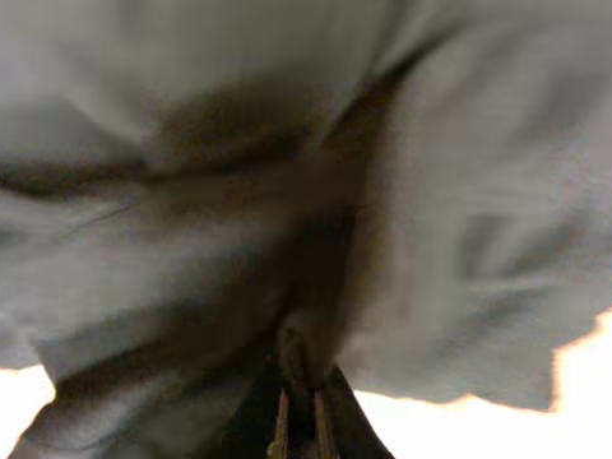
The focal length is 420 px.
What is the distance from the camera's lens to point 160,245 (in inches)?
6.29

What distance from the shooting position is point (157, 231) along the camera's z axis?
15.9cm

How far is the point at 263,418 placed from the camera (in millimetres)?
64

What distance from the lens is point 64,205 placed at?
15.8 cm

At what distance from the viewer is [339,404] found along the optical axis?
68mm

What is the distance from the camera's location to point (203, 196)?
15.9 centimetres

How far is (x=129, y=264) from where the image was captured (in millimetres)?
162

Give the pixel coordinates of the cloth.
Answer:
(214,255)

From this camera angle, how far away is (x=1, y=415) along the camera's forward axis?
0.636ft
